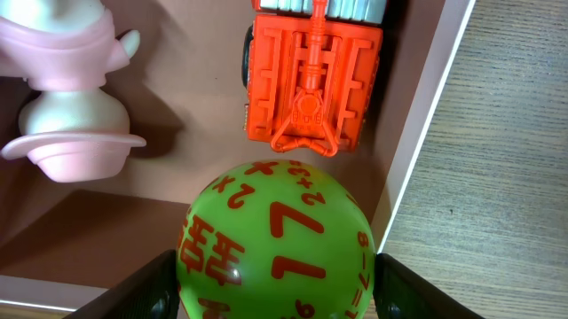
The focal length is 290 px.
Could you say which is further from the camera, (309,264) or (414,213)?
(414,213)

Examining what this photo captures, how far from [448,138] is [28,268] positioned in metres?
0.249

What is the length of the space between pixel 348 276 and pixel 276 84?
0.215 feet

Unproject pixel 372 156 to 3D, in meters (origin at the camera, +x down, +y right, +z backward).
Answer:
(-0.001, 0.039, -0.122)

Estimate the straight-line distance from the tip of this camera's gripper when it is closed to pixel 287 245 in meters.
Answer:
0.023

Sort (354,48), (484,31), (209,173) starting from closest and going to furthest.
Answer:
(354,48) → (484,31) → (209,173)

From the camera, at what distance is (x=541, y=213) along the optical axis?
204 mm

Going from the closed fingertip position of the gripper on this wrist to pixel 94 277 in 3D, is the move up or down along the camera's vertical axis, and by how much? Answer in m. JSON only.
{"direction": "down", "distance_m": 0.027}

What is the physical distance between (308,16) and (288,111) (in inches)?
1.25

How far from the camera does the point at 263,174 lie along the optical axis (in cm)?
8.8

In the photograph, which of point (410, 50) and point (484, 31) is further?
point (484, 31)

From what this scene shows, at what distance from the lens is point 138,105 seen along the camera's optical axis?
0.595 ft

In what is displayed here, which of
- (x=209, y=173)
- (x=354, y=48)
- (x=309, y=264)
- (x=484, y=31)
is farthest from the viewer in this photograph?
(x=209, y=173)

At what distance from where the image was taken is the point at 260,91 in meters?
0.103

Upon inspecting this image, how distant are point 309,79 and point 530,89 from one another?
0.510ft

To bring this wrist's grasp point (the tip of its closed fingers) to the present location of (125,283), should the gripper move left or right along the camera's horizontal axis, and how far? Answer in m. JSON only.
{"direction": "left", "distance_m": 0.037}

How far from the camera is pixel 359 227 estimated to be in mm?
86

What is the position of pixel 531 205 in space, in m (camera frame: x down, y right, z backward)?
(0.033, 0.177, -0.201)

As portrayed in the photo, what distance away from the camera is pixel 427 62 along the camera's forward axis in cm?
8.5

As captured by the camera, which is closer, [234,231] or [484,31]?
[234,231]

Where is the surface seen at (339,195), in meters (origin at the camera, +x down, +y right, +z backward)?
(0.011, 0.018, -0.089)

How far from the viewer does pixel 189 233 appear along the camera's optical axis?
84mm

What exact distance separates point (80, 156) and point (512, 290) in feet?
1.069

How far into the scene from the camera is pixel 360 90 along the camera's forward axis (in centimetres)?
10.3

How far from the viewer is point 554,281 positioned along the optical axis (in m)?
0.231

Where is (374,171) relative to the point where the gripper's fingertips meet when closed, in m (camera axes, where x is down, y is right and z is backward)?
(-0.030, 0.038, -0.023)

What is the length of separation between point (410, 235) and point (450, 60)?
173 millimetres
